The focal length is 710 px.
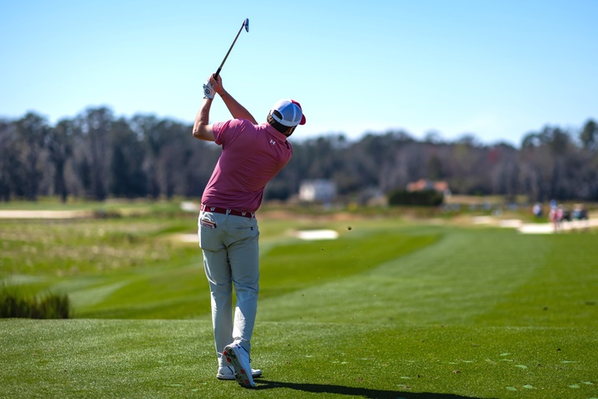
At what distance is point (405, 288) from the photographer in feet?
53.8

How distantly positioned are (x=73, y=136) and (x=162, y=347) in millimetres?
39252

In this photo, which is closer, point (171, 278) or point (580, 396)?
point (580, 396)

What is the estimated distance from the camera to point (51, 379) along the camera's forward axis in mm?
5738

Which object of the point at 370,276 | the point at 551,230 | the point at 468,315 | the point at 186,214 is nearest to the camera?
the point at 468,315

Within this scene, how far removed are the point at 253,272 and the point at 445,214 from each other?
6828cm

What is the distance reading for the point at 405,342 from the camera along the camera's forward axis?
7656mm

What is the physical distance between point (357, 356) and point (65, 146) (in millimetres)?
35877

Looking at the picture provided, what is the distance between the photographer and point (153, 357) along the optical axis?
662 cm

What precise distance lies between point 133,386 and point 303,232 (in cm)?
4234

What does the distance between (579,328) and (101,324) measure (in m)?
5.79

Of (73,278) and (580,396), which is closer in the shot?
(580,396)

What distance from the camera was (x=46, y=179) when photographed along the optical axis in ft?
118

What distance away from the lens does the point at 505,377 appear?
6.05 metres

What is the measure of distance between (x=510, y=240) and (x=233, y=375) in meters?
27.8

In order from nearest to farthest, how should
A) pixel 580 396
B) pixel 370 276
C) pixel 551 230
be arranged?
1. pixel 580 396
2. pixel 370 276
3. pixel 551 230

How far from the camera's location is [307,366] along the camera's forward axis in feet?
21.2

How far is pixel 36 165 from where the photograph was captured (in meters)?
35.2

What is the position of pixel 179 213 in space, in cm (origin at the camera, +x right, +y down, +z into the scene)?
(-1077, 124, 6419)

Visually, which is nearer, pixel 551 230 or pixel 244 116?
pixel 244 116

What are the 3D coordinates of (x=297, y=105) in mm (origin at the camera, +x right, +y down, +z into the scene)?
(-10, -787, 5934)

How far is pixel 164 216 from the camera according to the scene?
60.9 meters

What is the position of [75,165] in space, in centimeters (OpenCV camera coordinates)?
(-1316, -199, 4194)
